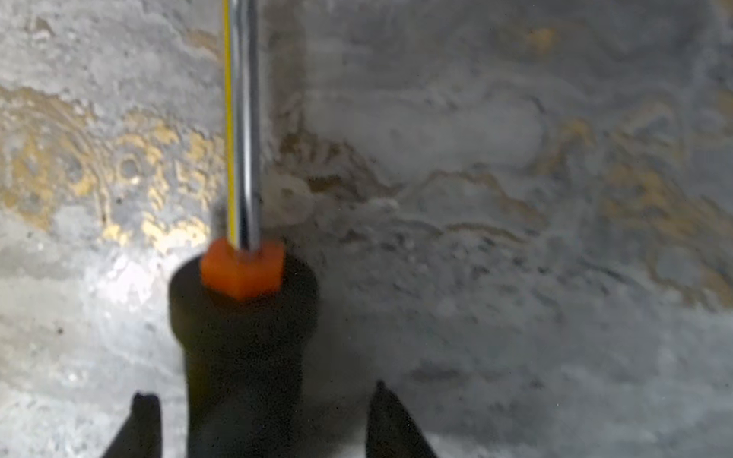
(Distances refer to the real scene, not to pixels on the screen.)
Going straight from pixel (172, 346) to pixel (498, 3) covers 86 millimetres.
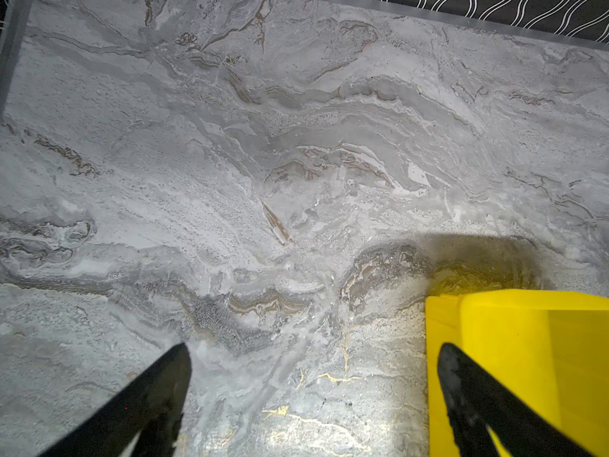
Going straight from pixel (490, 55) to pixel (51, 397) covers 639 millimetres.
